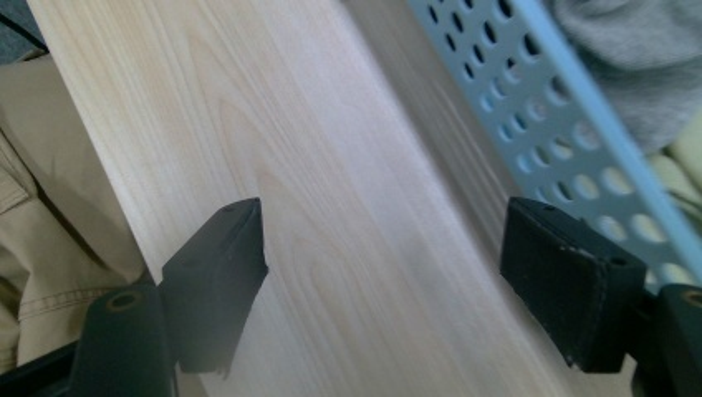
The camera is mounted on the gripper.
Prompt: What distance is the surface at 663,134 from the camera at, in cm? Return JSON.
Response: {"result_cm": 14.0}

Prompt: What distance is the surface at 123,296 from the camera at, in cm? Return JSON.
Response: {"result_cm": 6.6}

Prompt: What distance is the surface at 250,85 from the camera at, in cm? Return JSON.
Response: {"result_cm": 18.5}

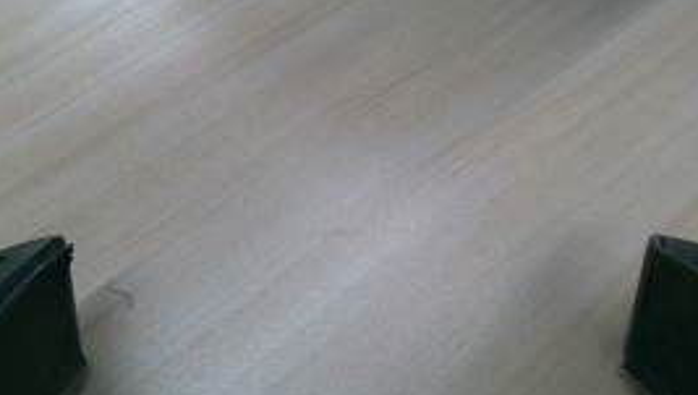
Prompt: What distance is the surface at 443,268 from the camera at, in cm? Return JSON.
Response: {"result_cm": 13.6}

Prompt: What distance is the surface at 430,249 from the camera at, in cm? Return JSON.
Response: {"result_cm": 13.8}

Prompt: What distance is the surface at 343,32 from the camera at, in cm? Return JSON.
Response: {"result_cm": 16.9}

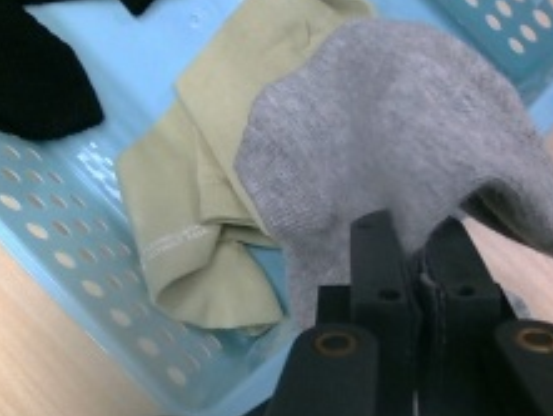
Prompt: What distance is the surface at 326,181 from the camera at, in cm? Return JSON.
Response: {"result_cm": 13.0}

Prompt: What distance is the surface at 504,276 from the camera at, in cm? Return JSON.
Response: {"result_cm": 25.5}

Prompt: What distance is the surface at 361,169 from the camera at, in cm? Return JSON.
Response: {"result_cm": 12.2}

